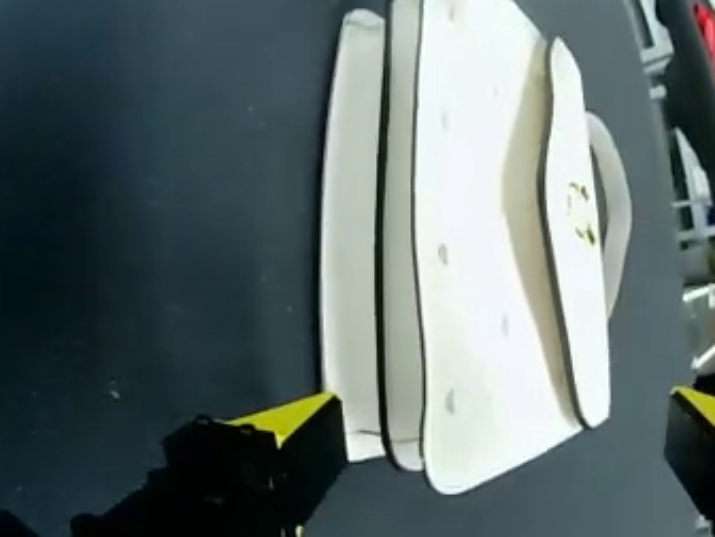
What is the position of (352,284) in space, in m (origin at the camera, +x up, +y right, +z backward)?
(-0.006, -0.002, -0.178)

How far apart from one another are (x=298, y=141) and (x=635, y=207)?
1.012ft

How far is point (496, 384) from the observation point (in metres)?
0.142

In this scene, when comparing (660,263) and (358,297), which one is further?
(660,263)

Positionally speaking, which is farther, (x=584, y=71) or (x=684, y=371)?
(x=684, y=371)

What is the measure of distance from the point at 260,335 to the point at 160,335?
0.038 metres

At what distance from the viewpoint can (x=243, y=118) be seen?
16.6 centimetres

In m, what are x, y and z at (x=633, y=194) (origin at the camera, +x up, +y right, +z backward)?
(0.064, 0.238, -0.337)

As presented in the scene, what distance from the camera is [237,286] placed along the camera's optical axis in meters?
0.160

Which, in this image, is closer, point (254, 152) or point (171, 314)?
point (171, 314)

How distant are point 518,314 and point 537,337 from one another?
15 mm

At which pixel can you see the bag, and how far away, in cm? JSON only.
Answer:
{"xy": [469, 235], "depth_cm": 14.4}

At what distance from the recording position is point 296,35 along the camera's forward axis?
180 millimetres

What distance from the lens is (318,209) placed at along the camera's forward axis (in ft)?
0.591

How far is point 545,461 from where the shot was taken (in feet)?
0.763

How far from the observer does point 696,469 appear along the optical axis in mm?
71

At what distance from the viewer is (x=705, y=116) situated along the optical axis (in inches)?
27.46

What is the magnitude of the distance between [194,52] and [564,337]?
0.184 metres
